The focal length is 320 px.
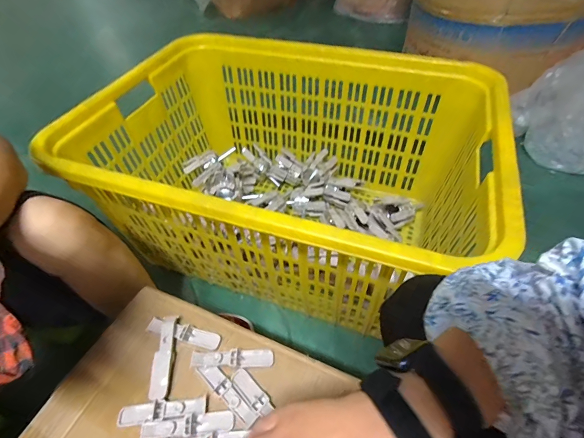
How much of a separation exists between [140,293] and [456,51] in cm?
131.9

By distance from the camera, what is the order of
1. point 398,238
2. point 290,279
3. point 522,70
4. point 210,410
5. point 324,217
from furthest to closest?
point 522,70, point 324,217, point 398,238, point 290,279, point 210,410

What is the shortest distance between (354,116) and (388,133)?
0.342 feet

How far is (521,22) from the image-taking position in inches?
40.54

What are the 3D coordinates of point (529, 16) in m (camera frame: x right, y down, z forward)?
(0.755, -0.642, 1.016)

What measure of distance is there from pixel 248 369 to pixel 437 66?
2.464 ft

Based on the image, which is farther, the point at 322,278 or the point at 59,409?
the point at 322,278

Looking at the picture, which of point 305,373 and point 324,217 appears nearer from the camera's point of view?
point 305,373

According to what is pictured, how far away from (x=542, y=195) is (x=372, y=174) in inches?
22.85

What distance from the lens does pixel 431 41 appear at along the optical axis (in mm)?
1255

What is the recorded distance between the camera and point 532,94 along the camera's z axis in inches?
42.36

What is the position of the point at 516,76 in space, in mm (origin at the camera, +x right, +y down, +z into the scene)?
(824, -525, 1175)

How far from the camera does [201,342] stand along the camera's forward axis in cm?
41.6

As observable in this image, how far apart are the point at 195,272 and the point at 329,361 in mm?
376

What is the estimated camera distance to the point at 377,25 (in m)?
2.074

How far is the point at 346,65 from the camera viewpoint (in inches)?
31.96

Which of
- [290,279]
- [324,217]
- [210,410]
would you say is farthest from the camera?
[324,217]

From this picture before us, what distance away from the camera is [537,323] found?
0.734 feet

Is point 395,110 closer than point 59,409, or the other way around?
point 59,409

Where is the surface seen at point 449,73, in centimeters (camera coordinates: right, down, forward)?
(36.4, -33.6, 73.8)

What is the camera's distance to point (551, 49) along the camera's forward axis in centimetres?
108.5

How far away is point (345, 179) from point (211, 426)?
75.5 centimetres

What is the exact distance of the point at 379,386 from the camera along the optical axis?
240mm
